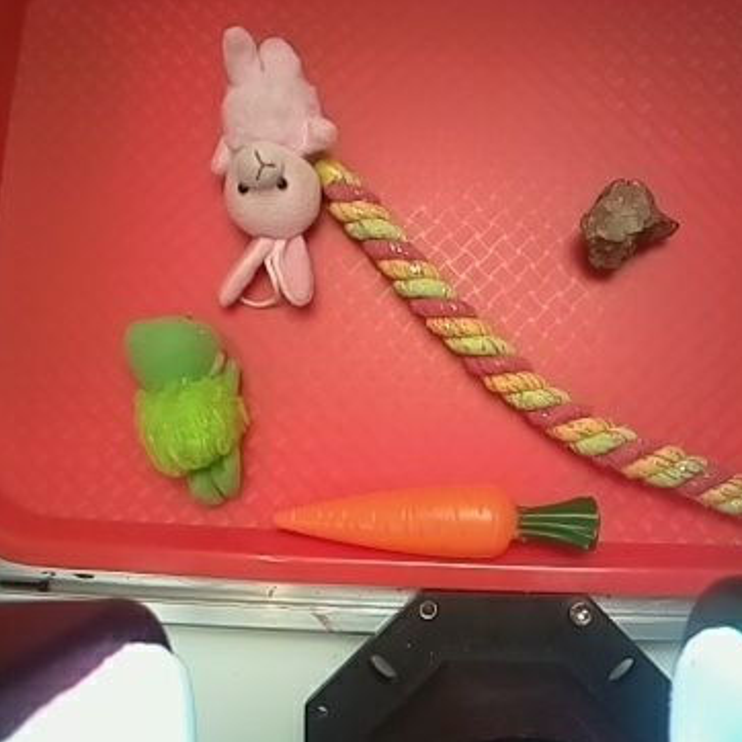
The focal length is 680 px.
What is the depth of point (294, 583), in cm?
26.9
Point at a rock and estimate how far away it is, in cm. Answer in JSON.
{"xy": [626, 224], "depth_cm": 26.8}
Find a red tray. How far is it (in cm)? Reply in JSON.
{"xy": [421, 39], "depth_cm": 30.0}
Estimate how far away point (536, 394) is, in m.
0.278
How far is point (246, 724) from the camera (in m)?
0.282
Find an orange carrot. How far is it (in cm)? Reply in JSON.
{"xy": [435, 521], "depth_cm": 26.3}
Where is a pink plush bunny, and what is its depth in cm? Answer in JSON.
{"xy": [271, 165], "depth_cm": 27.0}
